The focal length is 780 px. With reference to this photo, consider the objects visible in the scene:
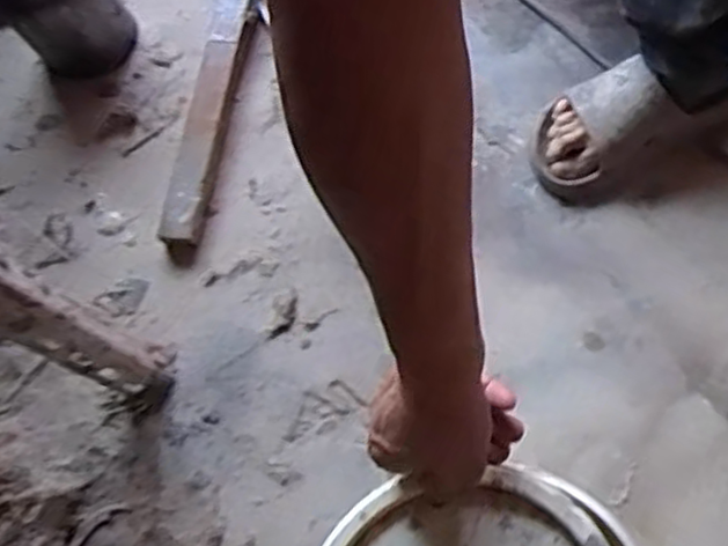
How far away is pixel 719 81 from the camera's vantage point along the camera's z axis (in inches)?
29.03

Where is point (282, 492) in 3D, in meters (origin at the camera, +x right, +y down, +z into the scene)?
(-0.061, 0.184, 0.744)

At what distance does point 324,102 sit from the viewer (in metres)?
0.29

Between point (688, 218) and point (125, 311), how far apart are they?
55.9 cm

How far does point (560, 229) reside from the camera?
2.555 ft

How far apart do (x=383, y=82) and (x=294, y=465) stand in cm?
52.0

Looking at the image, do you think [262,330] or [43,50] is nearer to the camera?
[262,330]

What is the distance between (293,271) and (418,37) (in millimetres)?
529

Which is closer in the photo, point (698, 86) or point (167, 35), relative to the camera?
point (698, 86)

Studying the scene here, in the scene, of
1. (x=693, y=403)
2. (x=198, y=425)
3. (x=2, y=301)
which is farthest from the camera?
(x=198, y=425)

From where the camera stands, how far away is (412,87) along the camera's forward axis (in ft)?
0.97

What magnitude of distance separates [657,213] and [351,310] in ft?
1.07

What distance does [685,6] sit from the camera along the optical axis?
634mm

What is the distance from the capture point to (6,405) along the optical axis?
81.8 centimetres

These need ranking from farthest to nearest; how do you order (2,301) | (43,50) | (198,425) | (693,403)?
1. (43,50)
2. (198,425)
3. (693,403)
4. (2,301)

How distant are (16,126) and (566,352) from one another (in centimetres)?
62.2

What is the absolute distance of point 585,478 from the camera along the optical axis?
0.70 m

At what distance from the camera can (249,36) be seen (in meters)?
0.87

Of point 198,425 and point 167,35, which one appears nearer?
point 198,425

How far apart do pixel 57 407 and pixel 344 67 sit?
2.002 feet

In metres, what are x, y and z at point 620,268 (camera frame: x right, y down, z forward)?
(0.256, -0.003, 0.747)

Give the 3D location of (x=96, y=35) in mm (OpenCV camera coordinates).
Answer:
(-279, -261, 885)

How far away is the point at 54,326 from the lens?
0.62 meters
